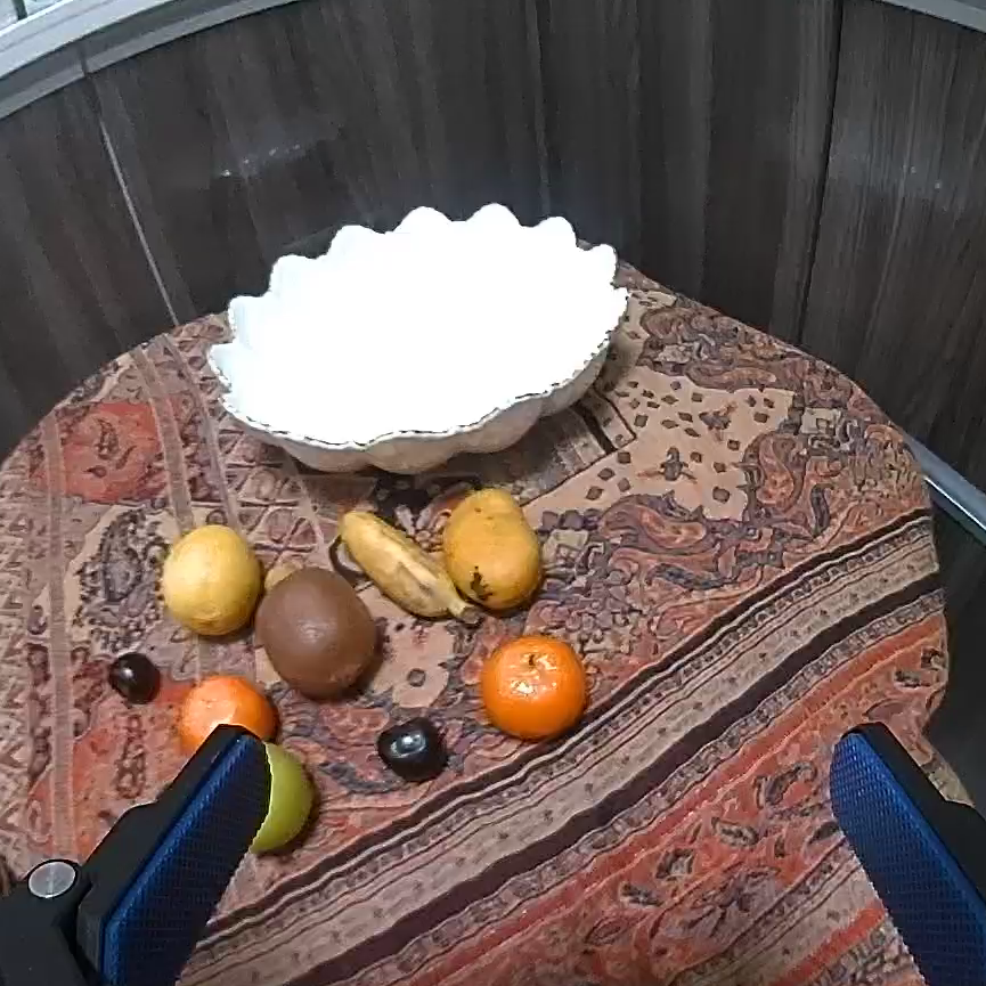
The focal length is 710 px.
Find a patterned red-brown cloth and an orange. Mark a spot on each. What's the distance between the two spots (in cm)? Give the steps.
Patterned red-brown cloth: pixel (624, 931), depth ~ 25.8 cm
Orange: pixel (535, 685), depth ~ 29.6 cm
Gap across the image ~ 10.7 cm
Depth gap = 29.6 - 25.8 = 3.8 cm
Total distance = sqrt(gap across the image**2 + depth gap**2) = sqrt(10.7**2 + 3.8**2) = 11.4 cm
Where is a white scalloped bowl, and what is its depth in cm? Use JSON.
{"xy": [426, 340], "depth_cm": 51.6}
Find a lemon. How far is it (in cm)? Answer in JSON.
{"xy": [211, 571], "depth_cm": 33.3}
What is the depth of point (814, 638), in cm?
33.5
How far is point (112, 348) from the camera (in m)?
0.60
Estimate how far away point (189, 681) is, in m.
0.34
